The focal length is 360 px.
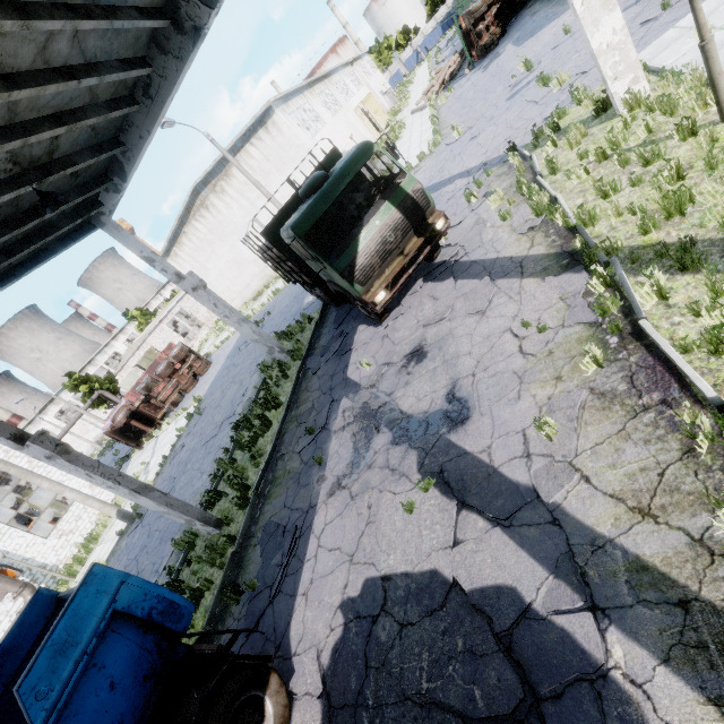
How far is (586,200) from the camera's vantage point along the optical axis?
724cm

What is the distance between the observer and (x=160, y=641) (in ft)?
14.8

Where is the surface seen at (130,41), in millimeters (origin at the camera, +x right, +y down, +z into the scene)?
(-5053, -7004, 7906)

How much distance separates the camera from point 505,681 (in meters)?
3.45

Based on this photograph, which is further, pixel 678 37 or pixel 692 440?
pixel 678 37

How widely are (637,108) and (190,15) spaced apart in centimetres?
1003

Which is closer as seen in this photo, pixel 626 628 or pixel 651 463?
pixel 626 628

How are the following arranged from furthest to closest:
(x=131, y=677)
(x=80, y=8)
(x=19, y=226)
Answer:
(x=19, y=226), (x=80, y=8), (x=131, y=677)

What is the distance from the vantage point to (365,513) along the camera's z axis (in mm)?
6309

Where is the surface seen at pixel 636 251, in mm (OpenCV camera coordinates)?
(4230, -1701, 5582)

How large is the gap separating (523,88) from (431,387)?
1471 centimetres

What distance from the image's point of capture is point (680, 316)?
4.49 meters

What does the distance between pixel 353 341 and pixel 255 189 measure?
21.2 meters

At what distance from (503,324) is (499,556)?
13.2ft

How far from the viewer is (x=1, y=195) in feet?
23.3

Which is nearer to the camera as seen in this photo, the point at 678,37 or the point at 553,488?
the point at 553,488

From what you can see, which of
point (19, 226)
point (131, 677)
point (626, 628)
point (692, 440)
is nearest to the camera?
point (626, 628)

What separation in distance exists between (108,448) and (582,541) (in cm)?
5579

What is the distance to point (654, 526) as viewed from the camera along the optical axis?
11.3 feet

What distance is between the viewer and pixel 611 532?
3.66 m

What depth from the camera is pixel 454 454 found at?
5.71 m

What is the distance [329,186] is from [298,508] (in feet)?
23.7

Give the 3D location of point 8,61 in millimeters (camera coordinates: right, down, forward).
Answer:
(-5585, -4745, 5719)
